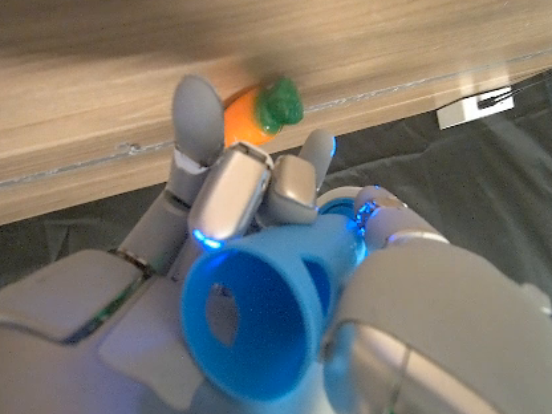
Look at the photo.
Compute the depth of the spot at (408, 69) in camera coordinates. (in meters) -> Roughly 0.31 m.
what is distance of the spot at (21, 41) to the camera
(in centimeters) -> Maybe 10 cm.
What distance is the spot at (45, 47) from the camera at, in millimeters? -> 107 mm from the camera.
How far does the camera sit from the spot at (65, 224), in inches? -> 18 in or so.
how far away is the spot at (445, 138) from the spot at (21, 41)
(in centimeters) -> They're about 89 cm apart.
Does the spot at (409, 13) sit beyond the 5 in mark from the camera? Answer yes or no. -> Yes.
